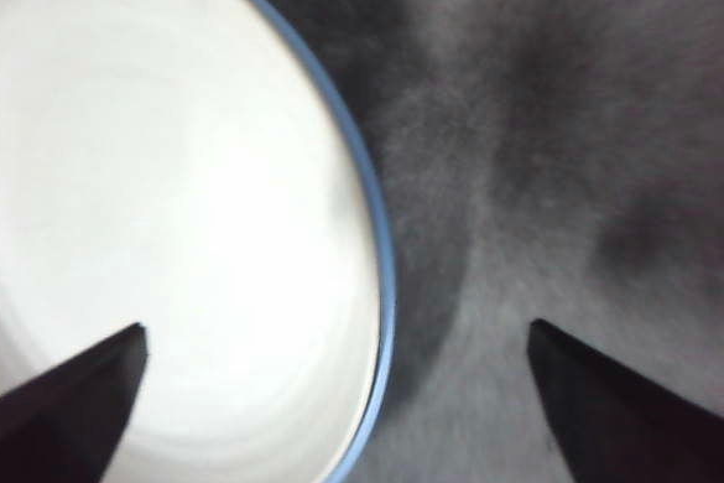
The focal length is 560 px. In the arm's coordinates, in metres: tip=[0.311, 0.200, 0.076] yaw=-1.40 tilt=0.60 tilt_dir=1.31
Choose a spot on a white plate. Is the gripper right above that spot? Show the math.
White plate: at (144, 195)
Spot straight below the gripper: (423, 290)
Error right in the picture: about -0.096 m
Error up in the picture: about 0.022 m
Picture right, in the arm's axes = (cos(yaw), sin(yaw)) = (cos(-1.40), sin(-1.40)) = (0.170, -0.985)
Picture up, in the arm's axes = (-sin(yaw), cos(yaw)) = (0.985, 0.170)
Move = error right * picture right + error up * picture up = -0.096 * (0.170, -0.985) + 0.022 * (0.985, 0.170) = (0.005, 0.098) m
Target = tip + move = (0.311, 0.200) + (0.005, 0.098) = (0.316, 0.298) m
Distance to move = sqrt(0.005^2 + 0.098^2) = 0.098 m
Lined up (within 0.02 m)? 0.098 >= 0.02, so no
